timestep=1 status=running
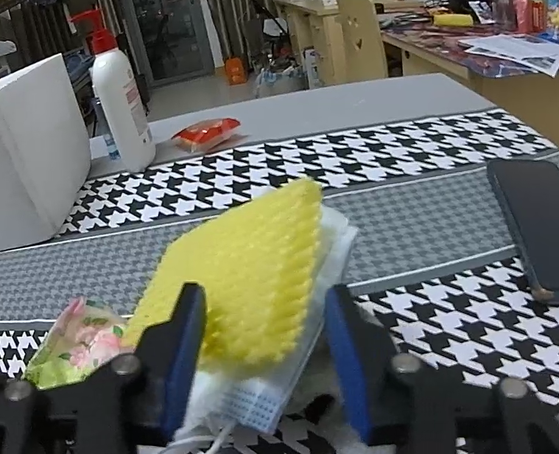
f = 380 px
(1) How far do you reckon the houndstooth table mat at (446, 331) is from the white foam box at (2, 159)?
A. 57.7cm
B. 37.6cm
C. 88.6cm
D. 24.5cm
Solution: B
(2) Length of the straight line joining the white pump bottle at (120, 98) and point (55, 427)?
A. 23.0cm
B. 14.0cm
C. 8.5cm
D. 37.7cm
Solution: D
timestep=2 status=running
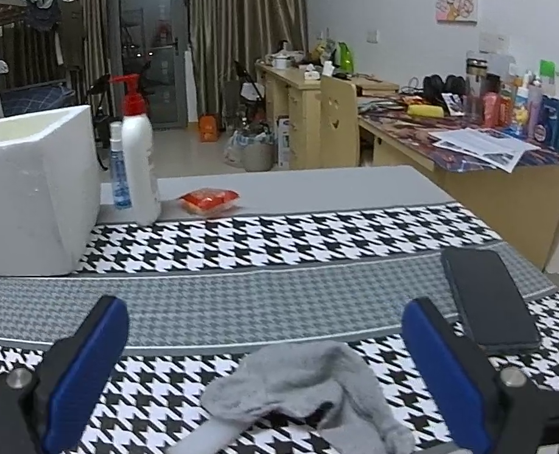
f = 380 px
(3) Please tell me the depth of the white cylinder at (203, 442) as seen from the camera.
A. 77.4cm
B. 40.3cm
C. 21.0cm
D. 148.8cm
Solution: C
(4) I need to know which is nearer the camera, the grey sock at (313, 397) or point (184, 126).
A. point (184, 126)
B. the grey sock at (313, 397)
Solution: B
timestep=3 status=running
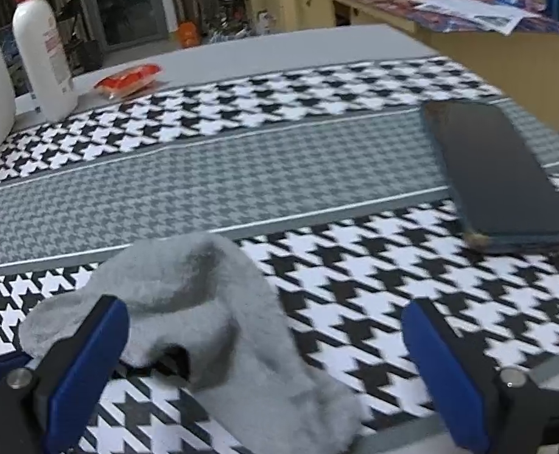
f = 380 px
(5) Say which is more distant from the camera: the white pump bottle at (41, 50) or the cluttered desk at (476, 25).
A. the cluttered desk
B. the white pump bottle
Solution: A
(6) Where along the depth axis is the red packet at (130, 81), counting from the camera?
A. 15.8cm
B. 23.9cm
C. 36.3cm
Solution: C
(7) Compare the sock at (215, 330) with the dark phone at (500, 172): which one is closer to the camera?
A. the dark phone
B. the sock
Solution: B
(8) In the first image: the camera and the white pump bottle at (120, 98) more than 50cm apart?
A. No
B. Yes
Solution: A
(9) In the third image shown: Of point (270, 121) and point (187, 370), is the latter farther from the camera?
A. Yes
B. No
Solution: B
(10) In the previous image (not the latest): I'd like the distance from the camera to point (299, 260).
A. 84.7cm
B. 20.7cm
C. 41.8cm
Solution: C
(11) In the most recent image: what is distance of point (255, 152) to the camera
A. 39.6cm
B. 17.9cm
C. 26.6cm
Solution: C
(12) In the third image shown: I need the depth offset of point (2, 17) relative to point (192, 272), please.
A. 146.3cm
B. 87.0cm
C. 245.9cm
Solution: C
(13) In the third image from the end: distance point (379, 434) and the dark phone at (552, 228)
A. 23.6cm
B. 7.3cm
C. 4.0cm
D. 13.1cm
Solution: A
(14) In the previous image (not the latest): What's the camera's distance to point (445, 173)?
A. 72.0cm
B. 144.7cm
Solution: A
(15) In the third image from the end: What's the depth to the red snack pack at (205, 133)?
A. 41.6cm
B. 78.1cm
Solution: A
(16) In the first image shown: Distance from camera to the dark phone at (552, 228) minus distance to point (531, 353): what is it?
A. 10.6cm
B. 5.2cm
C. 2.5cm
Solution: B
